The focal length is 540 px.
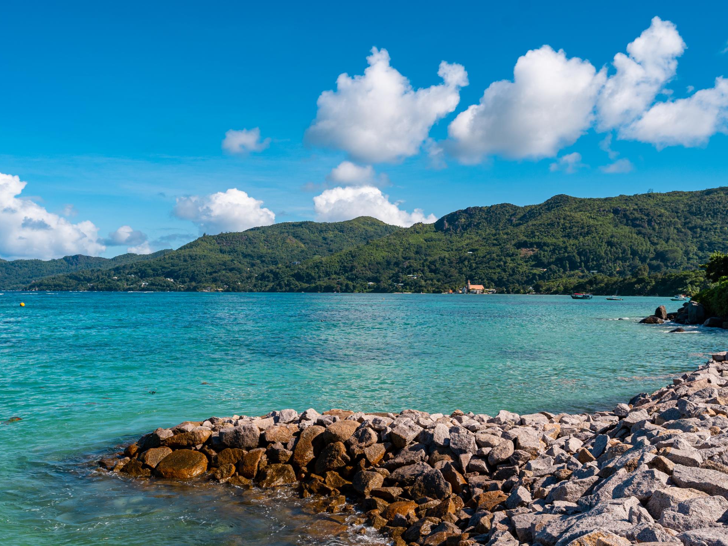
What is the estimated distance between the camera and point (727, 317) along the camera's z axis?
50.8m

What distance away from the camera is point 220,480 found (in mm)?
10612

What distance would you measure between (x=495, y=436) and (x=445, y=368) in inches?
563

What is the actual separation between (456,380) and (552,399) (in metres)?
4.14

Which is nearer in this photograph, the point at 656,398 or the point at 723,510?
the point at 723,510

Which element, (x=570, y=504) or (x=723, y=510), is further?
(x=570, y=504)

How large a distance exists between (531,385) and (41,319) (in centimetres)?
6074

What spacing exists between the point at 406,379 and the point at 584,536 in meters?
16.3

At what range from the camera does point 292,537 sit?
8.17 metres

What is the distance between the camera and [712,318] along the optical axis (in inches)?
2069

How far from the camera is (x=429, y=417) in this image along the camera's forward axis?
12518 mm

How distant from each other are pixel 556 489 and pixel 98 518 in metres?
7.29

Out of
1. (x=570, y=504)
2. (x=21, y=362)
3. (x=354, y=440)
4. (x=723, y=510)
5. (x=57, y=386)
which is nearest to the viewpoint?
(x=723, y=510)

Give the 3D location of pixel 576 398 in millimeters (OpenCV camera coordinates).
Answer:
(7022, 4144, 18062)

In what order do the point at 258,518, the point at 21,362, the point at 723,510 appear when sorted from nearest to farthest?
the point at 723,510 < the point at 258,518 < the point at 21,362

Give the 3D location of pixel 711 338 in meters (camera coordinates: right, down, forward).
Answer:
(25.48, 4.80, 40.41)

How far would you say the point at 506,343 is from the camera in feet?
116

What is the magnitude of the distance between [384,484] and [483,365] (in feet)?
54.0

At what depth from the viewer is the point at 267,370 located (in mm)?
23848

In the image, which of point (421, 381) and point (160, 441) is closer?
point (160, 441)

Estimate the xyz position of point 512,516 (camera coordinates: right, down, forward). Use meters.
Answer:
(1.92, 3.15, 7.04)

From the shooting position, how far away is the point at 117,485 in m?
10.3

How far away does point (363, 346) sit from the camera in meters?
33.7
